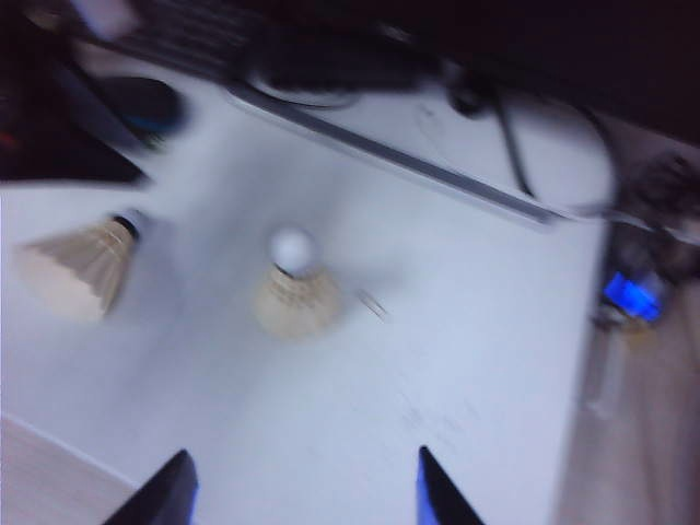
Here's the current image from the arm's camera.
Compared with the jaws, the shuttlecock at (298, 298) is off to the left.
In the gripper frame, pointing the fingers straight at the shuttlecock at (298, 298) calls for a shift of 1.3 inches left and 4.1 inches down.
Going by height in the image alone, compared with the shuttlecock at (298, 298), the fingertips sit lower.
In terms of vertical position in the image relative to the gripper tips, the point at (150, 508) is further down.
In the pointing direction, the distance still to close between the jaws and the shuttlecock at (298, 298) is 7.7 inches.
